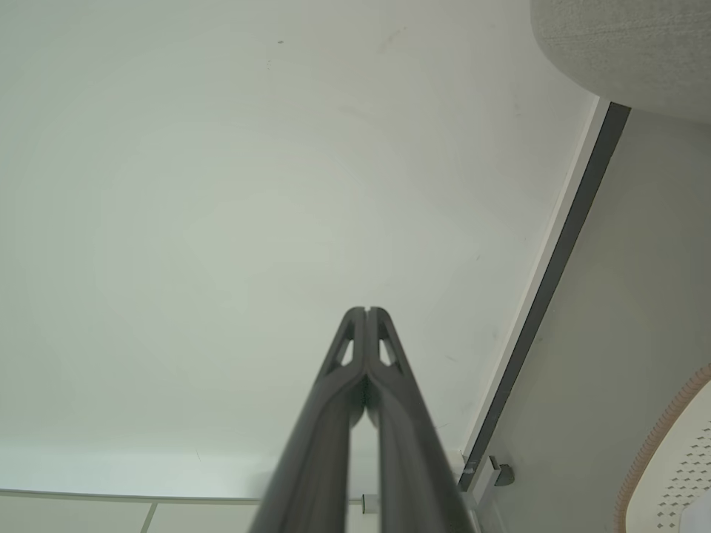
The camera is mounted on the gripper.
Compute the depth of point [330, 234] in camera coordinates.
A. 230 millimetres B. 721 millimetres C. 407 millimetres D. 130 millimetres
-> B.
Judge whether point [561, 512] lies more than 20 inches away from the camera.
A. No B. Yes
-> B.
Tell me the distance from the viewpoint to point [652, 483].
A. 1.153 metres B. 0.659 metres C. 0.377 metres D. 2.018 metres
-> C.
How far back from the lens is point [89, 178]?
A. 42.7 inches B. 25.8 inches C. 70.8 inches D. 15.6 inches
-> B.
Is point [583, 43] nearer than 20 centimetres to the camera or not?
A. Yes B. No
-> B.
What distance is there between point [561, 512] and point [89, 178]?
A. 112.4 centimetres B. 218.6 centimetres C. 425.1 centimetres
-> A.
